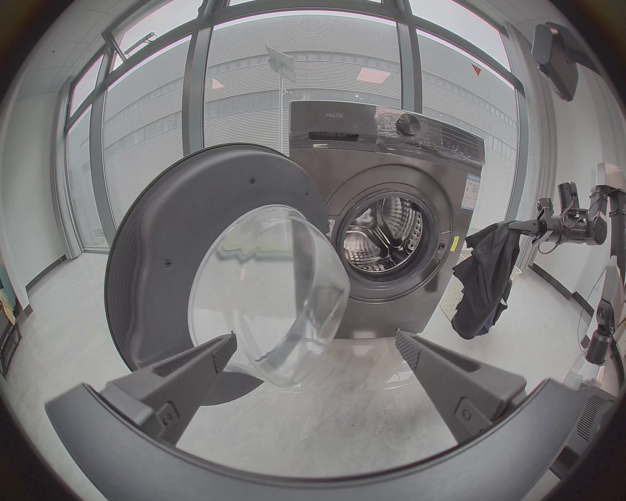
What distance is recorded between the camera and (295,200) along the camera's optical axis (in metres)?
0.271

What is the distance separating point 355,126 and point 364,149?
60 millimetres

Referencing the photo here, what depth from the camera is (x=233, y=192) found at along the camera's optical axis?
6.63 inches

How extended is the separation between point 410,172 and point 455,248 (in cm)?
31.4

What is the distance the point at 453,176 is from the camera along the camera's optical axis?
0.369m

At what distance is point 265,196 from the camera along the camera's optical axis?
21.2cm

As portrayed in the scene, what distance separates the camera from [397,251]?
74.6 cm

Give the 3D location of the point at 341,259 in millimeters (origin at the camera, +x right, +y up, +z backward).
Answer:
(85, -28, -502)

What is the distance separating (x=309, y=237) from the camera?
0.277 m

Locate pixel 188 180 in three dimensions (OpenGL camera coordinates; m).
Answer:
(-0.111, 0.062, -0.124)

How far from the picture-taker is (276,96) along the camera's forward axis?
2.836ft

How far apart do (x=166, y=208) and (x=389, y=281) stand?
59.2 centimetres

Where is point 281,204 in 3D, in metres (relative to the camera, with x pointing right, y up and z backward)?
(-0.047, 0.068, -0.245)

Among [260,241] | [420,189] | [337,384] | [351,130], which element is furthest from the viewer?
[337,384]

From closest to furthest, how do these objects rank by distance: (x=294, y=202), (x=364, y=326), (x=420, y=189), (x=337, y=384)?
(x=294, y=202), (x=420, y=189), (x=337, y=384), (x=364, y=326)

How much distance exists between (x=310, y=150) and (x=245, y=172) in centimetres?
26.0

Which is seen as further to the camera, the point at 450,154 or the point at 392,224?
the point at 392,224

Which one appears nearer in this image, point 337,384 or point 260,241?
point 260,241

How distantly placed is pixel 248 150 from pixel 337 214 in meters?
0.308

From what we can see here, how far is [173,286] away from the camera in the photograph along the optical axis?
0.129 metres

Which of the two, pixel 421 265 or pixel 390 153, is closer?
pixel 390 153

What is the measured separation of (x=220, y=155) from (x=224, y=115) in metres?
1.244

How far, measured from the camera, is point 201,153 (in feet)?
0.466
